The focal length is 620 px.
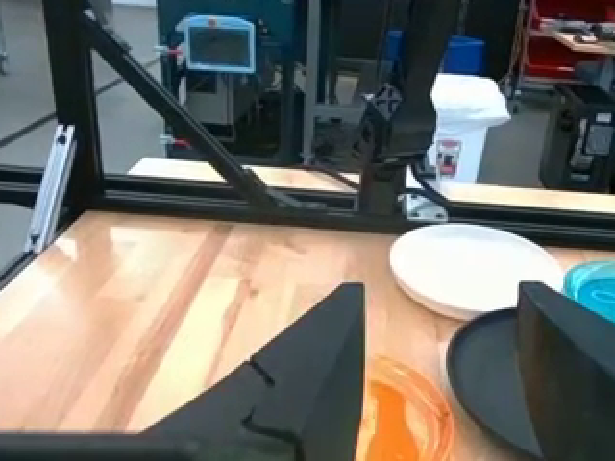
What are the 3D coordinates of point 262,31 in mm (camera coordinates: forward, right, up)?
(2698, -190, 865)

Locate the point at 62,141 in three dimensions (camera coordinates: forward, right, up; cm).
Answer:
(74.1, -27.7, 10.3)

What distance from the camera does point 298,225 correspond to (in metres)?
0.765

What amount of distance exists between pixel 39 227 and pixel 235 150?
2.325 m

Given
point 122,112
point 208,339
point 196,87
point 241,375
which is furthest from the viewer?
point 122,112

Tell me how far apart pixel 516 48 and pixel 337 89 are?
1.471 metres

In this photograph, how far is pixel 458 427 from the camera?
1.539ft

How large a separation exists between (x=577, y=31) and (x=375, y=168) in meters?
2.851

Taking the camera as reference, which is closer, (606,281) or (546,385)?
(546,385)

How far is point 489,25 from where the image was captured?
4.044 metres

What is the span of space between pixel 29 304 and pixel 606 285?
58.3cm

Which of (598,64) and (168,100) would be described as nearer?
(168,100)

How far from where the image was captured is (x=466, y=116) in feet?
7.598

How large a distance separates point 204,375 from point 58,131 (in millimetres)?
378

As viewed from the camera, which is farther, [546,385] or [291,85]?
[291,85]

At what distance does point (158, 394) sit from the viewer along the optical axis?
1.643ft

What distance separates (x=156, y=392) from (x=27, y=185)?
419mm

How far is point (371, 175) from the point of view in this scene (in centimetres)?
73.0

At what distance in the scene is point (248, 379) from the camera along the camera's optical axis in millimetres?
71

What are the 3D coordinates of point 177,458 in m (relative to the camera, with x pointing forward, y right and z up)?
(0.036, -0.007, -0.013)

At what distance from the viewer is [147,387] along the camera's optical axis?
1.672 feet

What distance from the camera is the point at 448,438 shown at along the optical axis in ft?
1.486

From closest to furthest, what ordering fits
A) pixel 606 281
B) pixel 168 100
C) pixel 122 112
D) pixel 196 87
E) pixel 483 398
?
pixel 483 398 < pixel 606 281 < pixel 168 100 < pixel 196 87 < pixel 122 112
